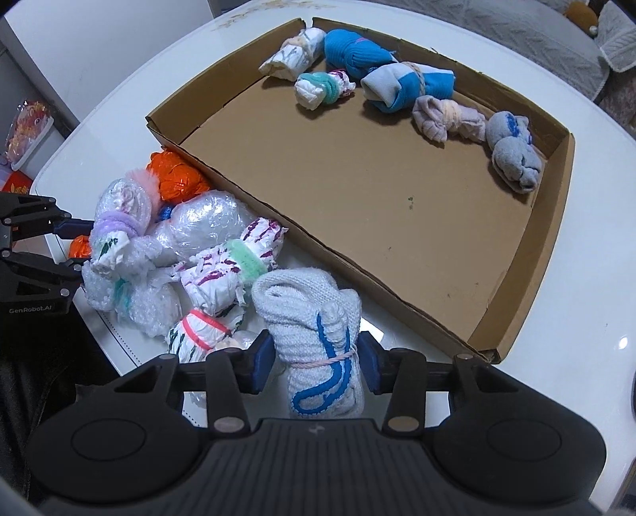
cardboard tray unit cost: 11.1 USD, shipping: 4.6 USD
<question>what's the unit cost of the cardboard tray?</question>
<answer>11.1 USD</answer>
<question>Can you tell how far the surface at (159, 341) is from the camera? Give it in centimeters. Roughly is fine. Return JSON.</question>
<answer>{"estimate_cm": 18}</answer>
<question>Say which is nearer to the lens: the surface at (295, 217) or the surface at (412, 362). Return JSON.</question>
<answer>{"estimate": "surface at (412, 362)"}</answer>
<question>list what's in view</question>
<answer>A white table, a shallow cardboard box, several tied cloth bundles, crinkly clear and orange plastic bundles, and black robot grippers.</answer>
<question>Which is at a greater distance from the camera, the surface at (443, 316) or the box floor @ (358, 190)? Return JSON.</question>
<answer>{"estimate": "box floor @ (358, 190)"}</answer>
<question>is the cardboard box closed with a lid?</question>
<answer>No, it's open</answer>
<question>At what distance from the camera does the surface at (545, 184) appear? Give it in centimeters. Roughly is fine. Return JSON.</question>
<answer>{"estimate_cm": 17}</answer>
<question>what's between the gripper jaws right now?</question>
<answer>White knit bundle with blue stripes</answer>
